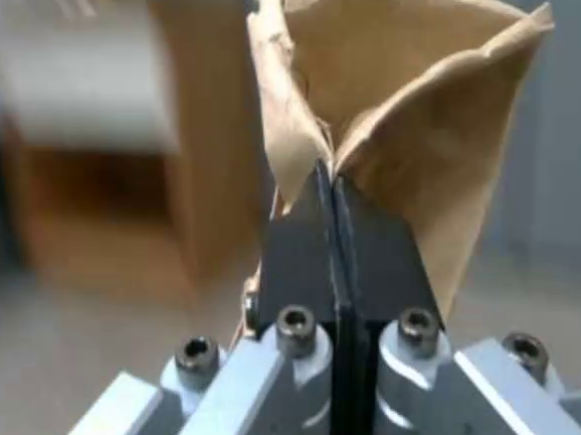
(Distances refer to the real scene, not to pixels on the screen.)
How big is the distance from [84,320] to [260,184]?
39.6cm

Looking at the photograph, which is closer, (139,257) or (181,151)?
(181,151)

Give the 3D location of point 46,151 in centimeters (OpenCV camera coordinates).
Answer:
(-47.7, -9.6, 94.5)

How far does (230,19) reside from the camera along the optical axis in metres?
0.884

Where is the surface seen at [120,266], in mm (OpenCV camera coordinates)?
(-344, 76, 985)

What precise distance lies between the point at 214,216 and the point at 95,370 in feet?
0.888

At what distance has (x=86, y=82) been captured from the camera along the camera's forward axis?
82.1cm

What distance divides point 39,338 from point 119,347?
6.21 inches

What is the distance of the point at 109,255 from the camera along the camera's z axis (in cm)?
100.2

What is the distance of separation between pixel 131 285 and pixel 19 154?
278mm

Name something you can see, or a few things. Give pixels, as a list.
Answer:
- brown paper scrap [401,98]

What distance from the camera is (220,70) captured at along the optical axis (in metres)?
0.854

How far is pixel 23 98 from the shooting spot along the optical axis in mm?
880

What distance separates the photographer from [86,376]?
0.762m

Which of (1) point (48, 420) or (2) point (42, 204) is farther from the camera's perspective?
(2) point (42, 204)

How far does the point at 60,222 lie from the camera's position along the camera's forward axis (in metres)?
0.983

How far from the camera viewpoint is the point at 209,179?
0.836 meters
